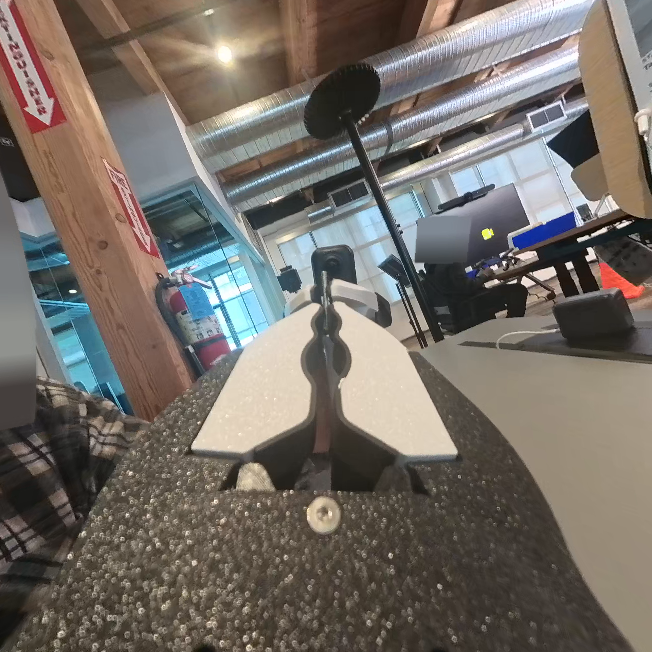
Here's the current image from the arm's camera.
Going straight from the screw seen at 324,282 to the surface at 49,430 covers 36.8 cm.
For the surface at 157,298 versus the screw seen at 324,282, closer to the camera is the screw seen at 324,282.
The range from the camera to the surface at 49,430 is 30.4 cm.
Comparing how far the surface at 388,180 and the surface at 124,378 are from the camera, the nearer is the surface at 124,378.
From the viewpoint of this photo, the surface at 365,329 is 10.6 cm away.
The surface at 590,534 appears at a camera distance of 16.0 cm.
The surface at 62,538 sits 25.4 cm from the camera.
